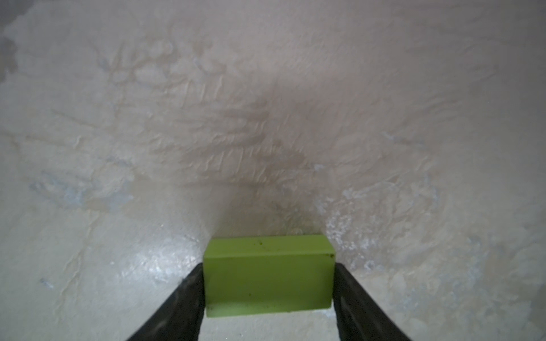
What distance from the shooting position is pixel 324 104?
0.092 meters

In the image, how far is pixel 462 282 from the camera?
115mm

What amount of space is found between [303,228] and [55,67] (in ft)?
0.430

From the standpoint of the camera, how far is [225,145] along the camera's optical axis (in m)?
0.092

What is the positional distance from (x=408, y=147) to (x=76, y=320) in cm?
19.3

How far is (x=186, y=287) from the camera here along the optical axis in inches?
3.03

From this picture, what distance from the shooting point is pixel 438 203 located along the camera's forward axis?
105mm

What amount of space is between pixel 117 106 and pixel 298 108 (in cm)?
8.2

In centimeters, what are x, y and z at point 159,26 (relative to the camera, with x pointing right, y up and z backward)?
(-4.7, 5.7, -8.2)

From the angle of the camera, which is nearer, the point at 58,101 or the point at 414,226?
the point at 58,101

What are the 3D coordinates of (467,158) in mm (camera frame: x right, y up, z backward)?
(105, 5, -102)

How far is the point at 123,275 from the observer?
0.099 meters

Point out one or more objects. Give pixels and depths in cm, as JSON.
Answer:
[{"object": "tabletop", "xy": [159, 266], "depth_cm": 10.0}]

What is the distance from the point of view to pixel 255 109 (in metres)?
0.090

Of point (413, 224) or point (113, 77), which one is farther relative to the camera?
point (413, 224)

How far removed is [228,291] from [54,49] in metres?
0.121

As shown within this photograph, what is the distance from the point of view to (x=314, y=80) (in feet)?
0.295
